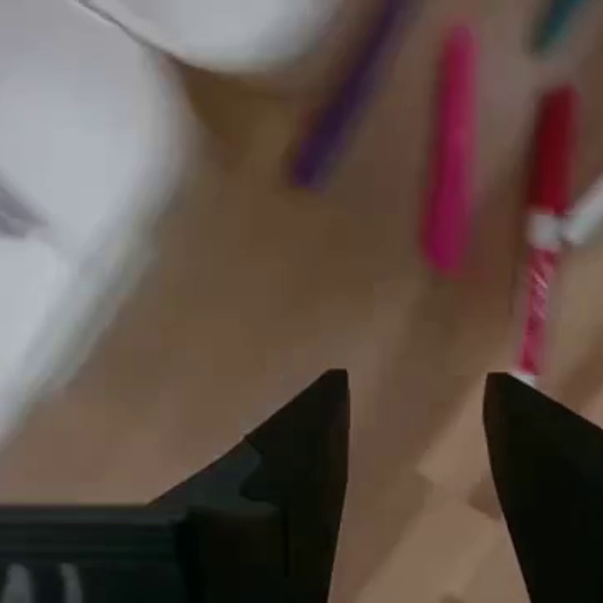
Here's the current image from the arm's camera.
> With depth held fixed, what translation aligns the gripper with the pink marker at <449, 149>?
Right: 15 millimetres, then up: 42 millimetres
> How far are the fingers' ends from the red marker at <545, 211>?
Approx. 121 millimetres
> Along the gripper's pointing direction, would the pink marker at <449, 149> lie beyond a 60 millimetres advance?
Yes
